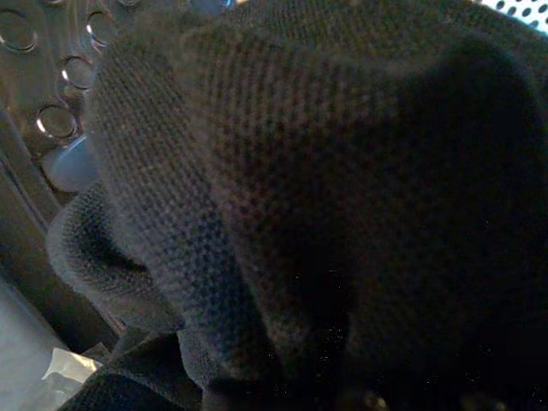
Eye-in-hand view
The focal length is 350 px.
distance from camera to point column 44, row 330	180 millimeters
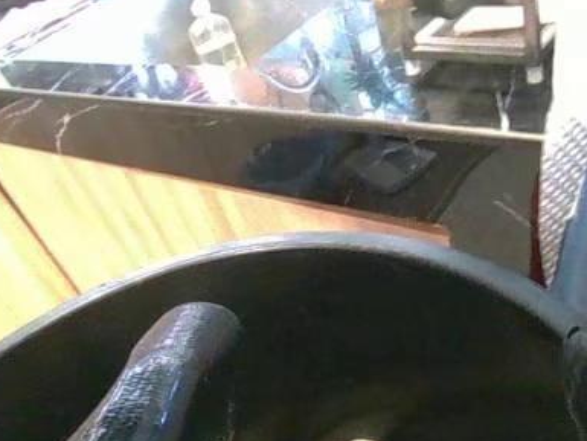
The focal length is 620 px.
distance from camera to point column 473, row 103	451 millimeters
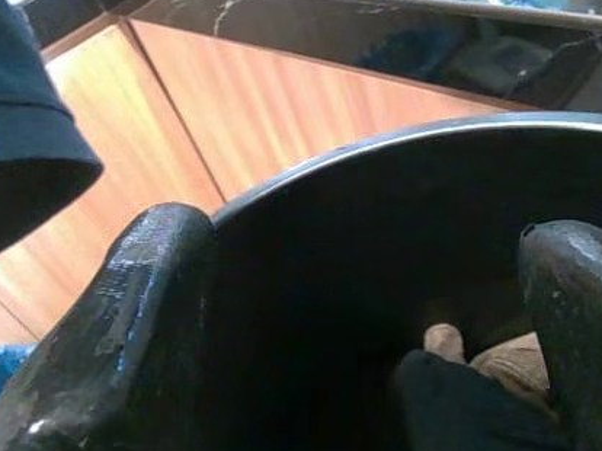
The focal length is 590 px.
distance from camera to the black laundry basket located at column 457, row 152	247 millimeters
